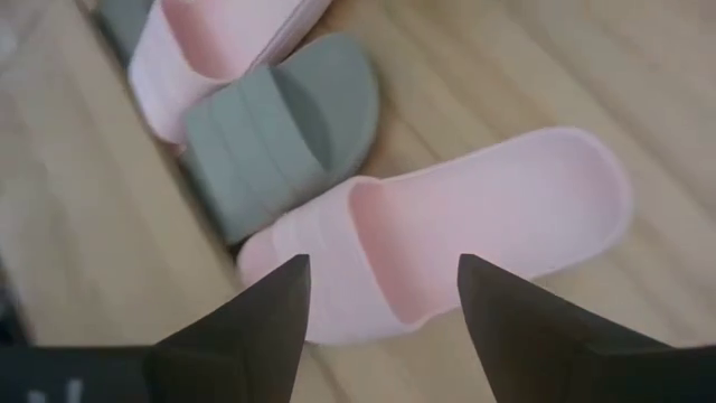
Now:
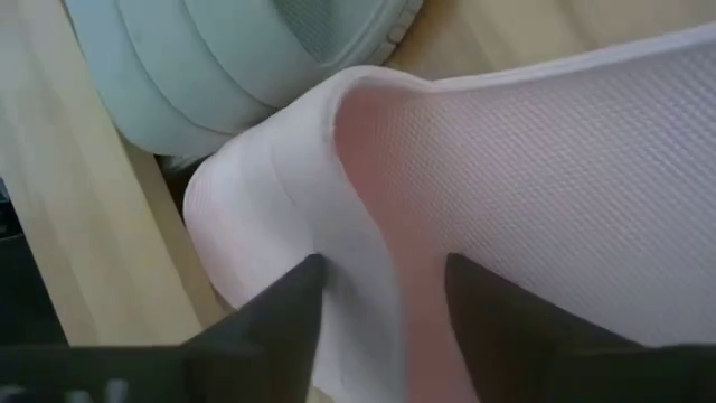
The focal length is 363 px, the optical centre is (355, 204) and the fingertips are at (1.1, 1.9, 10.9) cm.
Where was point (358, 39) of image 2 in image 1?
[346, 161]
